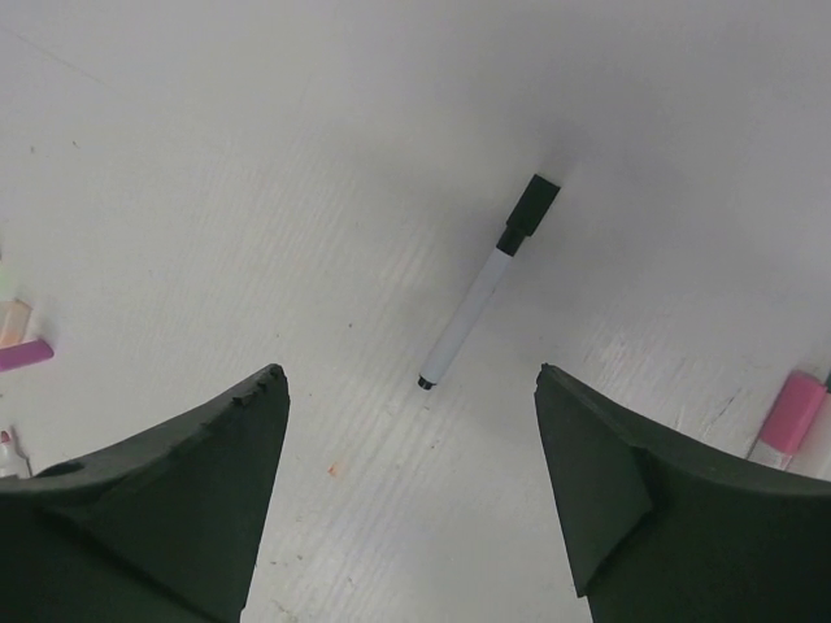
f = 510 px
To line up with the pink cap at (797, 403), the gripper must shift right.
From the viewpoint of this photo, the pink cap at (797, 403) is 19.7 centimeters away.
